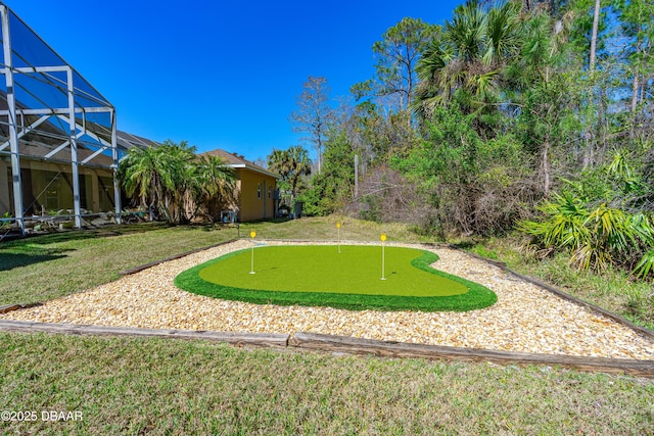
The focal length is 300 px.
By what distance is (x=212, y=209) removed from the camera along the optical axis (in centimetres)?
1490

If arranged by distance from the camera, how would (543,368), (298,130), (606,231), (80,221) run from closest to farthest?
(543,368) < (606,231) < (80,221) < (298,130)

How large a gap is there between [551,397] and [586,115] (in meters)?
6.64

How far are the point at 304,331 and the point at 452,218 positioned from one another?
7.39 m

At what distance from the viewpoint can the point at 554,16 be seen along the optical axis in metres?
10.2

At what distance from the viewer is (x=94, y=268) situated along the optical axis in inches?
227

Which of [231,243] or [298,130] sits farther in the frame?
[298,130]

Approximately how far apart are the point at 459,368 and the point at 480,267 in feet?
13.6

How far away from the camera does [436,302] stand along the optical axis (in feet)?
12.3

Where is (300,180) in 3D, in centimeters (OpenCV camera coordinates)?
(-226, -328, 2569)

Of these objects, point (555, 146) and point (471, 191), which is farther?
point (471, 191)

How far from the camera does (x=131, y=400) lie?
2057 mm

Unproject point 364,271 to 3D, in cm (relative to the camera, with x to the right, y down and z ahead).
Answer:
(67, 96, 534)

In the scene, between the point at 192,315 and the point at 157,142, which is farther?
the point at 157,142

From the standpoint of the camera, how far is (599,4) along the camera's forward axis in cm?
829

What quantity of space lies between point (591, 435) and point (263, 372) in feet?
7.21

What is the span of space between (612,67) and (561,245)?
385 centimetres

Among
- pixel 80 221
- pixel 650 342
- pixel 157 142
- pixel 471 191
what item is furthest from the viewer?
pixel 157 142

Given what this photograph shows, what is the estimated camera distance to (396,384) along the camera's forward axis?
7.36ft

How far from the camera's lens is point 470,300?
3.86 metres

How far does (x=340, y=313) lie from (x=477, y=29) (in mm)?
9785

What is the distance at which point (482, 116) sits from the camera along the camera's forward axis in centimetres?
834

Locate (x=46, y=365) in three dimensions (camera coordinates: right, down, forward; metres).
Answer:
(-2.34, 1.23, 2.47)
